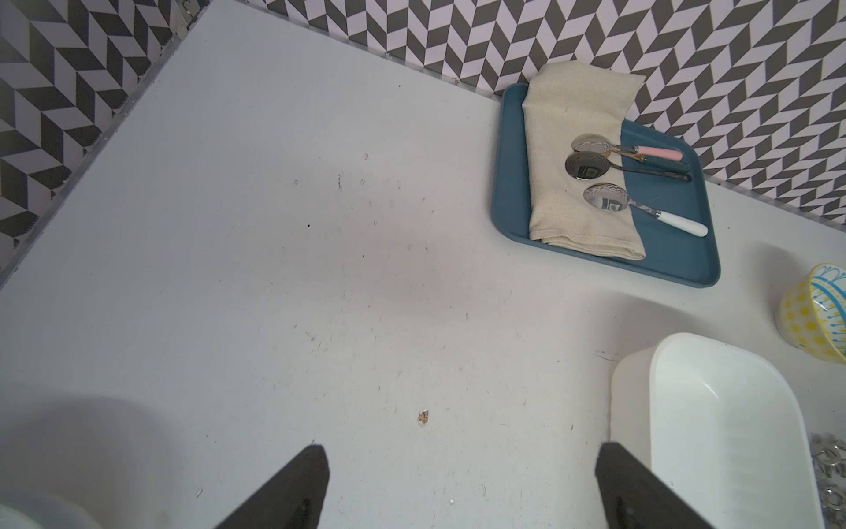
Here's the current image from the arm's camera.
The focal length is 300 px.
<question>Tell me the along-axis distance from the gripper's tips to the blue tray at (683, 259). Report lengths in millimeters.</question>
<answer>I'd say 291 millimeters.</answer>
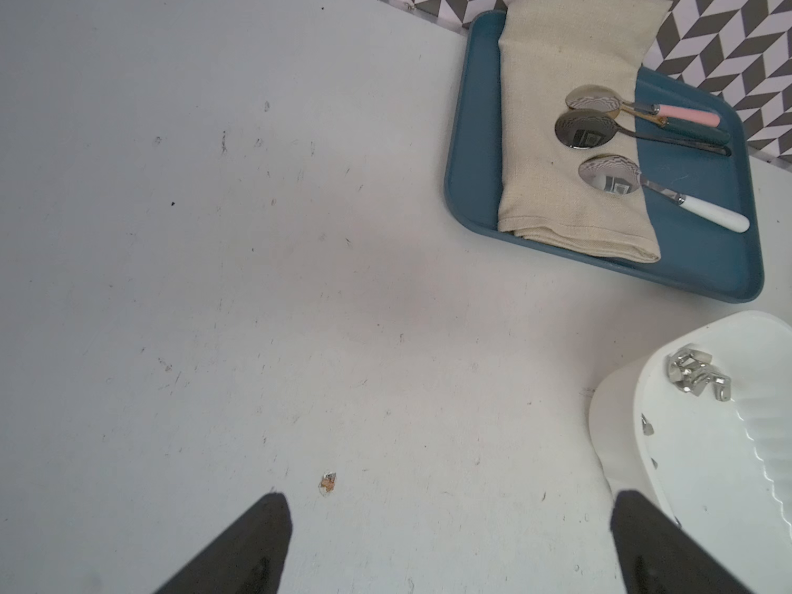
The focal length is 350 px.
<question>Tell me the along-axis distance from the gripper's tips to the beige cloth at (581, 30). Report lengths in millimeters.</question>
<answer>I'd say 331 millimeters.</answer>
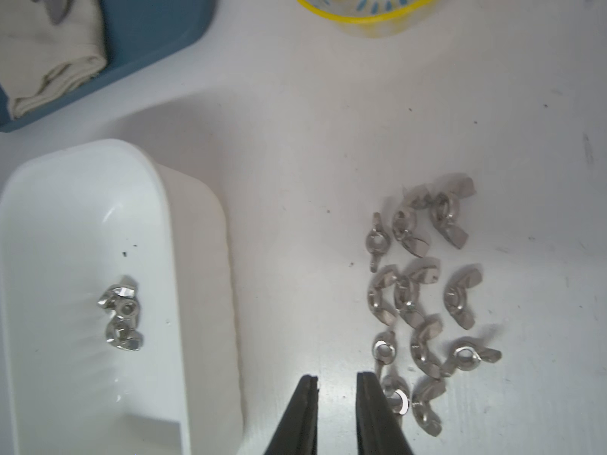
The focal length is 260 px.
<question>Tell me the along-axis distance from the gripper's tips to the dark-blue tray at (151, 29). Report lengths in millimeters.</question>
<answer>I'd say 201 millimeters.</answer>
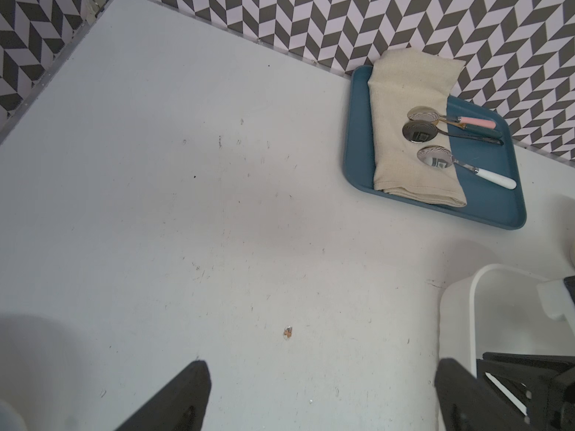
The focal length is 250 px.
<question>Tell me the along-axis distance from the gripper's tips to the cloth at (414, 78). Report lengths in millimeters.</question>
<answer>I'd say 397 millimeters.</answer>
